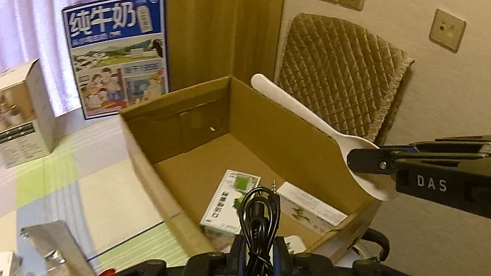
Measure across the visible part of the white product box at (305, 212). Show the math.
Physical span ≈ 4.4 cm
Endpoints: (300, 223), (315, 197)
Apparent span = √((315 − 300)² + (223 − 197)²) = 30 px
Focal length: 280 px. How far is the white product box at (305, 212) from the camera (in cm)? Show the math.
Depth = focal length × physical span ÷ apparent span = 280 × 4.4 ÷ 30 = 41.1 cm
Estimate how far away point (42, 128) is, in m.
0.440
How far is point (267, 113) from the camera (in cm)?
44.0
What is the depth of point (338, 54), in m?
0.725
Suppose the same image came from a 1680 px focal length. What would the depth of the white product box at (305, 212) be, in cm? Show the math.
Depth = focal length × physical span ÷ apparent span = 1680 × 4.4 ÷ 30 = 246.4 cm
